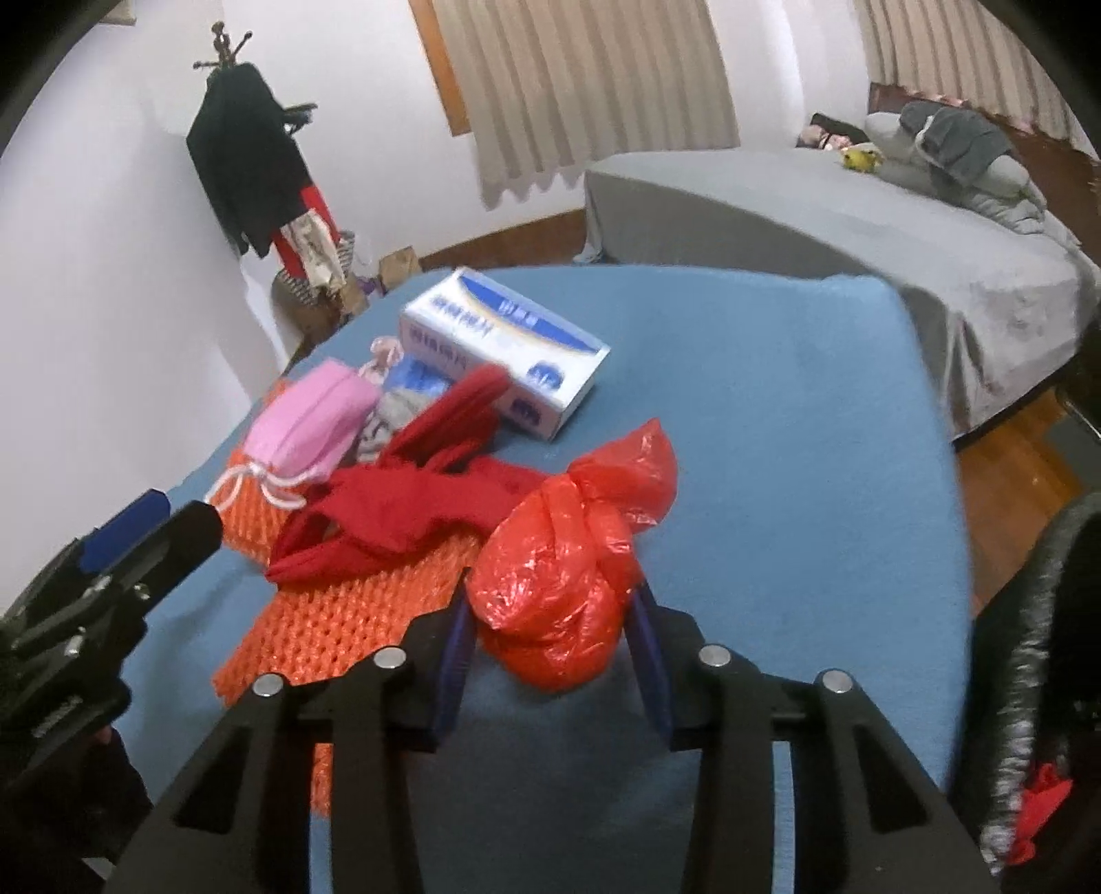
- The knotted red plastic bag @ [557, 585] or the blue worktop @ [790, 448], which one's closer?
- The knotted red plastic bag sits closer.
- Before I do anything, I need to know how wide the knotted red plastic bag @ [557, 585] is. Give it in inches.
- Approximately 1.5 in.
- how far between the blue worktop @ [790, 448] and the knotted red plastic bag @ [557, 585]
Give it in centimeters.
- Around 14.5 cm.
